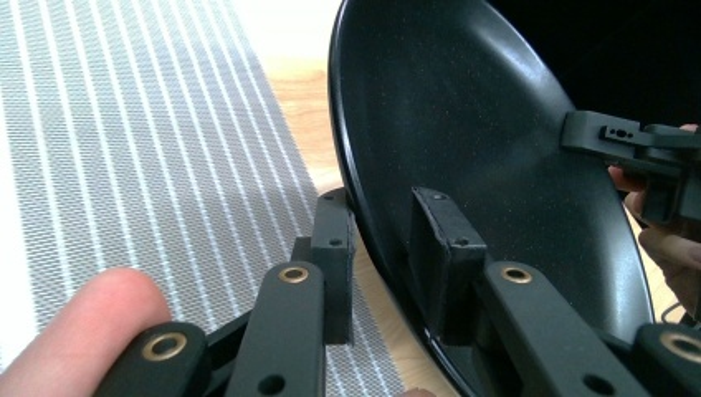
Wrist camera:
Is the distance from the camera to the raised round black shallow pan at (498, 157) greater than the distance to pixel (346, 151)? (Y/N)
Y
Guess how far pixel (63, 68) is from the lens.
In this image, the depth of pixel (63, 68) is roughly 19.6 cm.
How far is pixel (663, 296) to the raised round black shallow pan at (498, 157)?
Taking depth into account, pixel (663, 296) and the raised round black shallow pan at (498, 157) are 40.6 cm apart.
How far back from the lens is pixel (506, 141)?
Pixel (506, 141) lies at roughly 20.2 cm from the camera.
Report the depth value at pixel (663, 296).
Along the camera's viewing axis, pixel (663, 296) is 43.0 cm out.
In this image, is pixel (328, 119) over 61 cm away from the camera? (Y/N)
N
How far away does pixel (91, 169) sit from the point where this was shot?
The distance between the lens and pixel (91, 169) is 17.8 cm.
